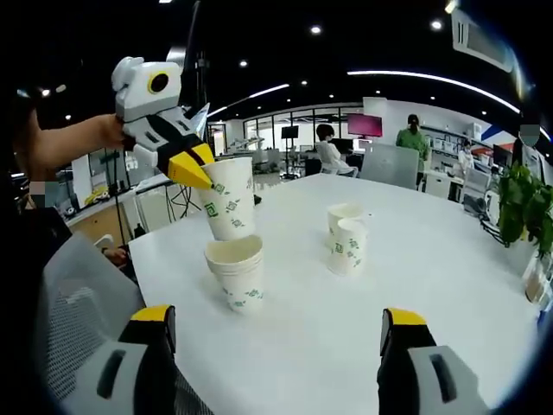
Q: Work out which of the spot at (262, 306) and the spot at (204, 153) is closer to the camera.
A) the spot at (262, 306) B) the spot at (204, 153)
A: B)
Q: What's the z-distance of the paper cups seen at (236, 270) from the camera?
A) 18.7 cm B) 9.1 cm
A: A)
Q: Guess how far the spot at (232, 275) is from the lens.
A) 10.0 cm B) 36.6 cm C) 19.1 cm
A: C)
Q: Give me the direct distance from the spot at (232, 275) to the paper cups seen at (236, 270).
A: 1.1 cm.
